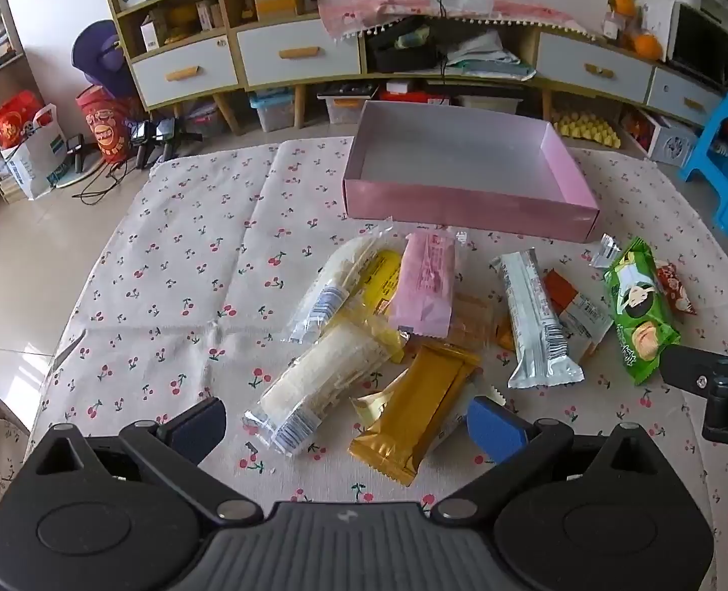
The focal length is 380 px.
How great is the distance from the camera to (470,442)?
0.221 m

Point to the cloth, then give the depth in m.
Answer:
(172, 273), 0.337 m

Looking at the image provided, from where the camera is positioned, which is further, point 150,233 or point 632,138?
point 632,138

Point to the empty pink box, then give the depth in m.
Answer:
(469, 208), 0.327 m

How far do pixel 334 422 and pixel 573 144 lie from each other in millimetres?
1288

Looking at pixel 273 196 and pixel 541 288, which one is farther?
pixel 273 196

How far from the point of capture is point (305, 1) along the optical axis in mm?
891

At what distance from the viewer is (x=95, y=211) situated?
1049mm

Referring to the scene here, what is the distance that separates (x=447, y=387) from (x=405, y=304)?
59mm

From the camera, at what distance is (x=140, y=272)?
34.0 cm

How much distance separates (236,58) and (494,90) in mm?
819

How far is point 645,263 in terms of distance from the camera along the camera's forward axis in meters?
0.250

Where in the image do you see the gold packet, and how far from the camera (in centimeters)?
[416,413], 20.7 centimeters

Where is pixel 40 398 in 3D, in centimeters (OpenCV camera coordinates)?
(-31.3, 9.6, 25.1)

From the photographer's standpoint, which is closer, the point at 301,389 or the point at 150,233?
the point at 301,389

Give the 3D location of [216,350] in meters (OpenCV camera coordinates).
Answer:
(-0.116, 0.043, 0.276)

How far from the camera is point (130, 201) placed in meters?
1.037

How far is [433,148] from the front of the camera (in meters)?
0.446

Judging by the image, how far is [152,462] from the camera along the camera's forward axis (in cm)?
6.8

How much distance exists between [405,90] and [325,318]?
1.054 meters
